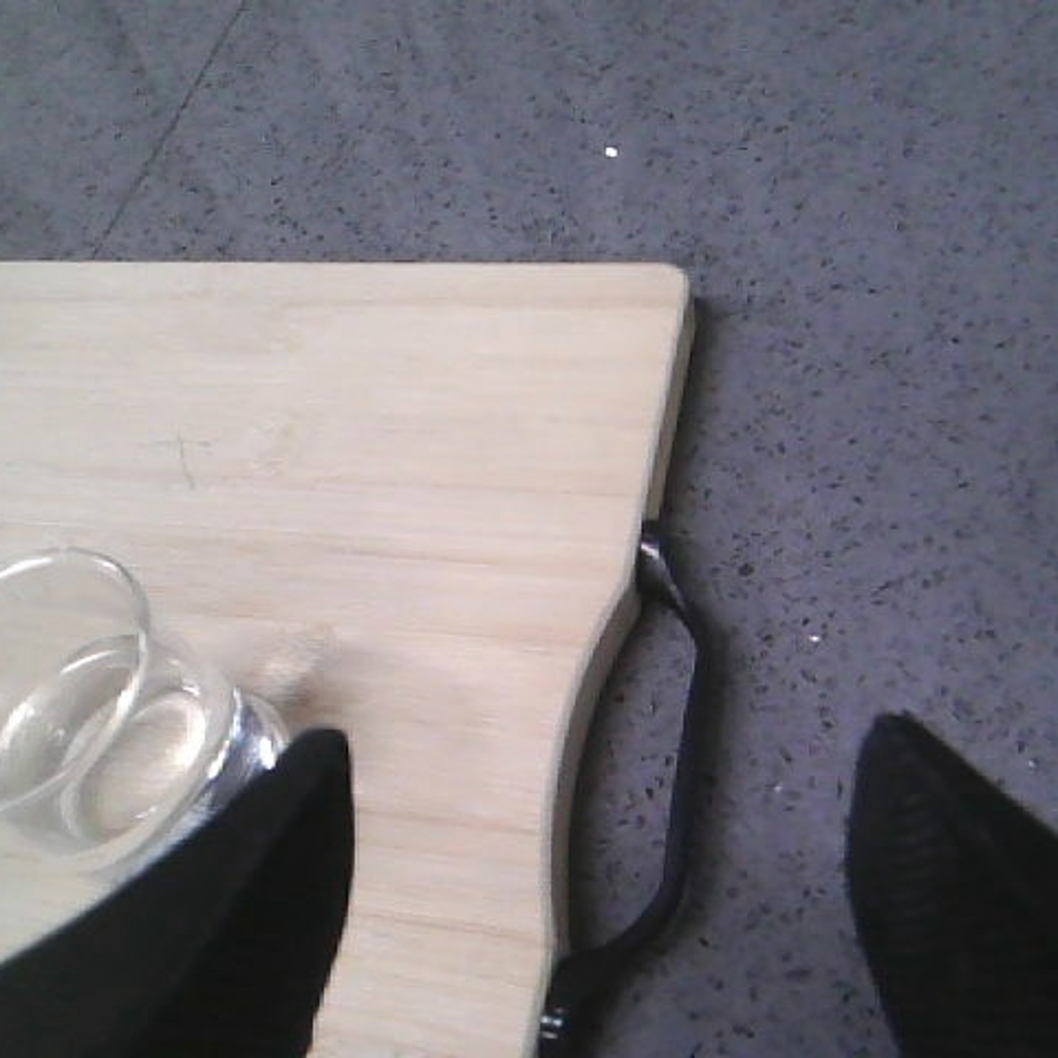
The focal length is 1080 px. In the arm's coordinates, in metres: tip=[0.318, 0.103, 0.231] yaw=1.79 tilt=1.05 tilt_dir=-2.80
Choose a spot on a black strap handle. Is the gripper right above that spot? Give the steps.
Black strap handle: pixel (585, 975)
Spot straight below the gripper: (747, 1036)
Offset right in the image: about -0.027 m
Offset up in the image: about 0.008 m
Image right, in the arm's axes = (cos(yaw), sin(yaw)) = (cos(1.79), sin(1.79)) = (-0.217, 0.976)
Image up, in the arm's axes = (-sin(yaw), cos(yaw)) = (-0.976, -0.217)
Move = offset right * image right + offset up * image up = -0.027 * (-0.217, 0.976) + 0.008 * (-0.976, -0.217) = (-0.002, -0.028) m
New position = tip + move = (0.318, 0.103) + (-0.002, -0.028) = (0.316, 0.075) m
Distance to move = sqrt((-0.002)^2 + (-0.028)^2) = 0.028 m
Lined up (within 0.02 m)? 0.028 >= 0.02, so no
